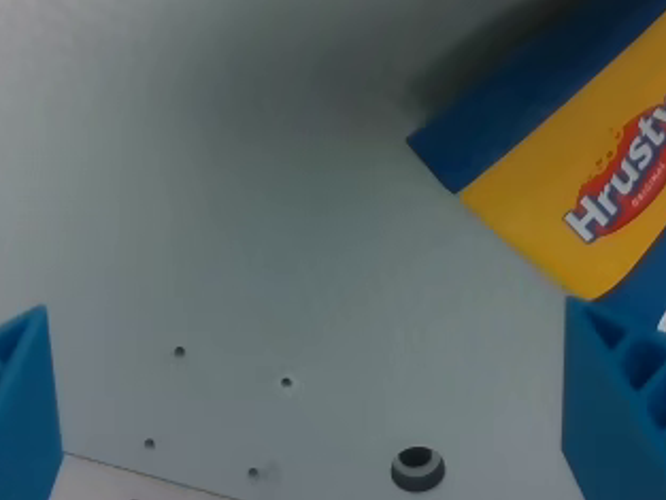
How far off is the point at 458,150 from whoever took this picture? About 12.8 in from the camera.
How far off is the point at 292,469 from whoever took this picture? About 15.3 in from the camera.
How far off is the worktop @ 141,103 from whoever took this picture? About 13.4 in from the camera.
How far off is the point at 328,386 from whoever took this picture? About 14.9 in from the camera.
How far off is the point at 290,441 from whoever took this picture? About 15.2 in from the camera.
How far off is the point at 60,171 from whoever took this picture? About 13.7 in from the camera.
